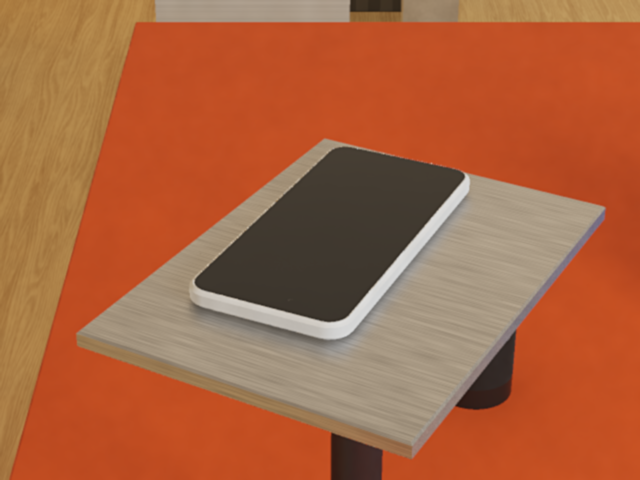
> I'd like to know the distance between point [490, 135] and the phone at [331, 243]. (Unit: millimetres) Digits only.
678
> Give me the range from the camera to the phone at [331, 243]. (Unit: millimetres) Digits only.
635
> how far apart point [617, 202] and point [258, 66]
(Unit: millimetres) Digits only.
410
> From the camera, how far is point [258, 66]? (Unit: millimetres) Digits only.
1424
